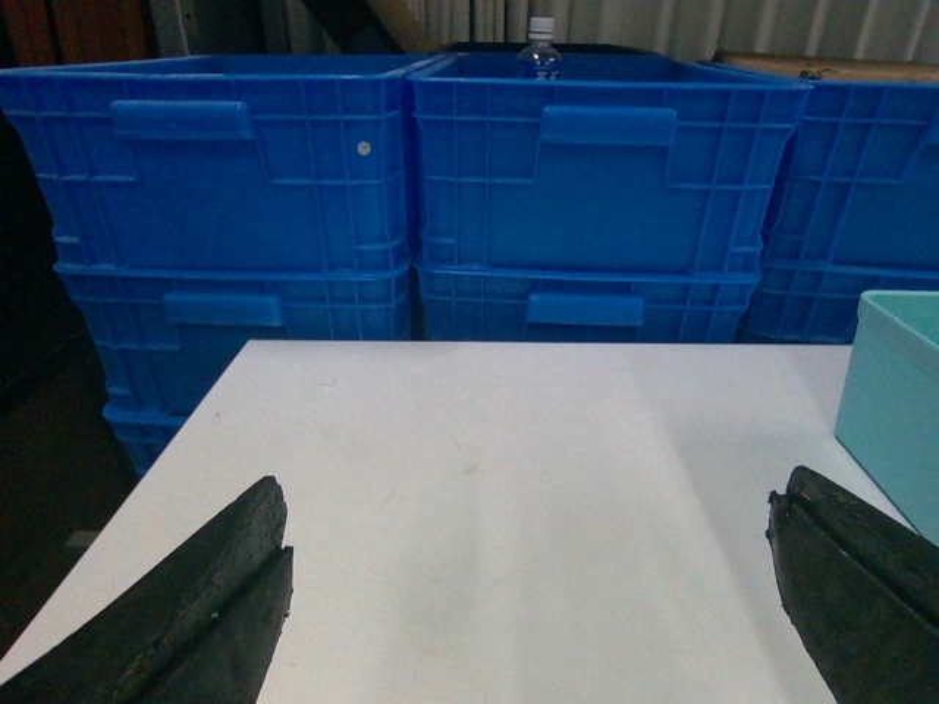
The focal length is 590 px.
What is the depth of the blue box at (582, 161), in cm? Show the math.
Real size: about 29.6 cm
Edges: (419, 157), (776, 166)
Size in the image = sqrt((776 - 419)^2 + (166 - 157)^2) = 357 px
Depth = focal length * real size / size in the image = 590 * 29.6 / 357 = 48.9 cm
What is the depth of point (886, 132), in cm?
49.9
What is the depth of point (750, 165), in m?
0.48
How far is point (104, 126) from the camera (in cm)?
44.9
